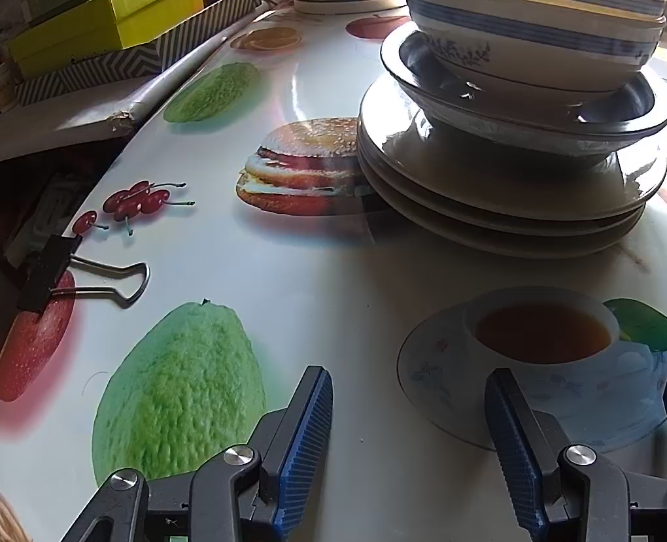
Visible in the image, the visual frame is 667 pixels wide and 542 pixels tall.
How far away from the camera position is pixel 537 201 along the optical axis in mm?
124

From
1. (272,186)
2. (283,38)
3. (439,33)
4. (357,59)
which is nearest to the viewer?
(439,33)

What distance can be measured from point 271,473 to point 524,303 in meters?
0.108

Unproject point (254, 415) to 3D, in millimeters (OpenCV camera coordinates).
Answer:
(-27, 47, 127)

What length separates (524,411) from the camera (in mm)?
85

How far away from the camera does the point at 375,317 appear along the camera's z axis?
0.143 metres

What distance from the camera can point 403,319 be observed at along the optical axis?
5.53 inches

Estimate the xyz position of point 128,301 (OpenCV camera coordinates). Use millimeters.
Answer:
(-93, 13, 164)

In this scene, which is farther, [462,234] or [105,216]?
[105,216]

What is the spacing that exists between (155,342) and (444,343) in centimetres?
11.1

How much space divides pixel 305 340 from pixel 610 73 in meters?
0.144

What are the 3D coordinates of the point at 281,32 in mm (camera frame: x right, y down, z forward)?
(-61, -233, 346)

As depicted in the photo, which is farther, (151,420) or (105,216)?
(105,216)

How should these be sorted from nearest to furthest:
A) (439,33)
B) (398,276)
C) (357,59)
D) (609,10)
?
(609,10) < (439,33) < (398,276) < (357,59)

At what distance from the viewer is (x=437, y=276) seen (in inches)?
5.88

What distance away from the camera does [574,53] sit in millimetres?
96

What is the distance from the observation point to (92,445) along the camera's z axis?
0.125 metres

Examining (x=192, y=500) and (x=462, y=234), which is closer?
(x=192, y=500)

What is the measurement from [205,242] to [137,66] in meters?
0.286

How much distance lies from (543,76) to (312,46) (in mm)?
252

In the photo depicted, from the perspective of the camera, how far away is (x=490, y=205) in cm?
12.6

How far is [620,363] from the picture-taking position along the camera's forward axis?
0.375 ft

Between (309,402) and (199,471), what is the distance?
0.121 ft
